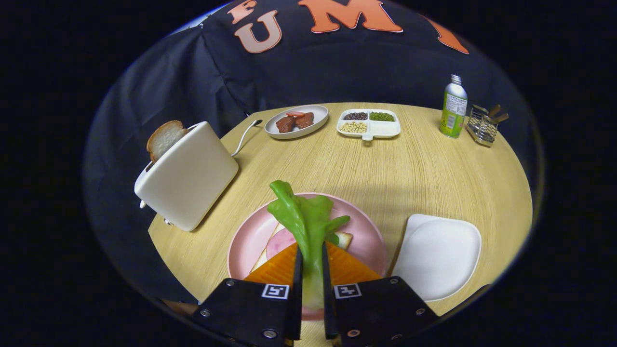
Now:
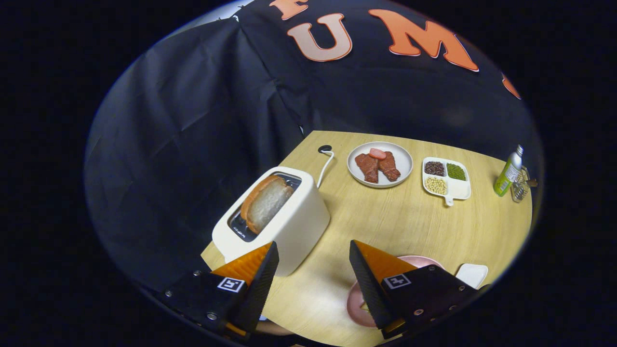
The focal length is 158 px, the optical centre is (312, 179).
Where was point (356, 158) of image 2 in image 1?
[277, 121]
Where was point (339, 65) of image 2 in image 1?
[273, 52]
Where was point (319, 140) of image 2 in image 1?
[255, 118]
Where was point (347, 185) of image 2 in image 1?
[263, 143]
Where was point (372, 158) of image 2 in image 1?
[289, 117]
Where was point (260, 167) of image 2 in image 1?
hidden
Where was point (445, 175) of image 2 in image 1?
[366, 119]
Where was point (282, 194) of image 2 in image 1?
[179, 134]
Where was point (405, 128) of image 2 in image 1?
[338, 97]
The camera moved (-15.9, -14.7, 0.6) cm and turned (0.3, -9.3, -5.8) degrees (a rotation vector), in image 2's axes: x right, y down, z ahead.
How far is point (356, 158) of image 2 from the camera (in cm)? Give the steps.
In image 1: (277, 121)
Lens distortion: too large to triangulate
Depth: about 49.8 cm
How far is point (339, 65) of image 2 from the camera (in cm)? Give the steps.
In image 1: (273, 52)
Lens distortion: too large to triangulate
Depth: about 52.1 cm
